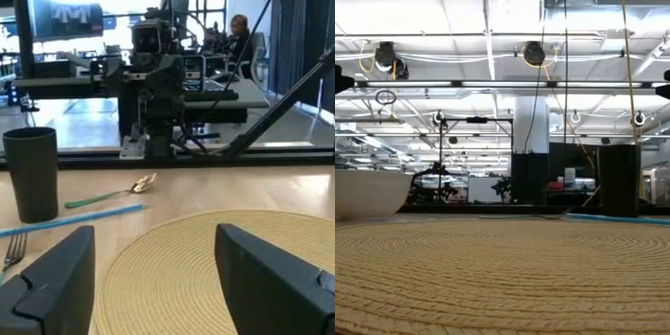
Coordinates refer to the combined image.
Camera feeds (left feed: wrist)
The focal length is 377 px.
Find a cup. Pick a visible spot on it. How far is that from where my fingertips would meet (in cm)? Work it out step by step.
Where the fingertips would meet: at (152, 237), depth ≈ 11.0 cm
Cup: at (31, 174), depth ≈ 52.5 cm
Ahead = object depth - fingertip depth = 52.5 - 11.0 = 41.5 cm
Right of the fingertips ≈ -13.0 cm
Down from the fingertips ≈ -1.6 cm
Total distance = √(ahead² + right² + down²) = √(41.5² + (-13.0)² + (-1.6)²) = 43.5 cm
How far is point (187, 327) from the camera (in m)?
0.338
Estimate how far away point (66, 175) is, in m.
0.751
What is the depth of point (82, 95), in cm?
118.3
